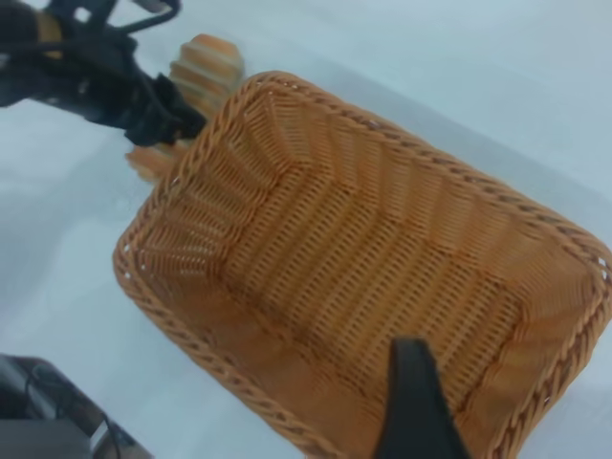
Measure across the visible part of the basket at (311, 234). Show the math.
Actual size: about 28.8 cm
Edges: (161, 182), (554, 402)
Size in pixels = sqrt((554 - 161)^2 + (402 - 182)^2) = 450 px
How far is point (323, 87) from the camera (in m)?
0.517
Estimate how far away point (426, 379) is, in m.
0.105
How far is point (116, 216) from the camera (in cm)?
53.6
